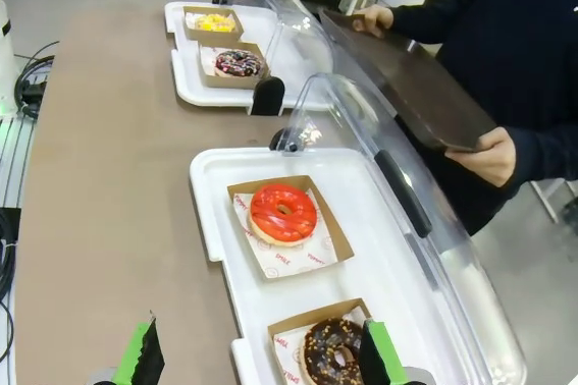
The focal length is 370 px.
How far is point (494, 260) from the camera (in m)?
1.834
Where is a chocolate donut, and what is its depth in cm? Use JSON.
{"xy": [331, 336], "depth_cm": 38.9}
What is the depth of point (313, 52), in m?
0.589
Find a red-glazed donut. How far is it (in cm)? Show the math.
Location: (282, 210)
Edges: (250, 215), (316, 215)
Size in pixels = 316 − 250 = 66 px
Physical size ≈ 8.8 cm
Distance from the camera = focal length × physical size ÷ size in pixels = 370 × 8.8 ÷ 66 = 49.3 cm
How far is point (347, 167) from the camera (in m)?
0.593
